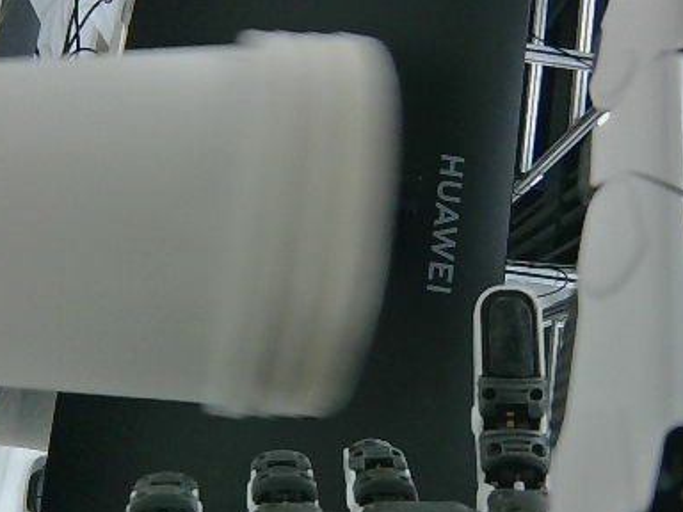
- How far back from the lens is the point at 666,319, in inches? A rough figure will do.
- Its depth is about 3in.
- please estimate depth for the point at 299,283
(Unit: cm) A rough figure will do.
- The camera is 15cm from the point at 299,283.
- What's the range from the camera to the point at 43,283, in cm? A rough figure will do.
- Maybe 15cm.
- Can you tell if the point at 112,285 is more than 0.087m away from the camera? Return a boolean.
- true
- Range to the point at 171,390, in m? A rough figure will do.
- 0.17m or so.
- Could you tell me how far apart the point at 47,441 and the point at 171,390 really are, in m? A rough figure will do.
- Roughly 0.59m in a straight line.
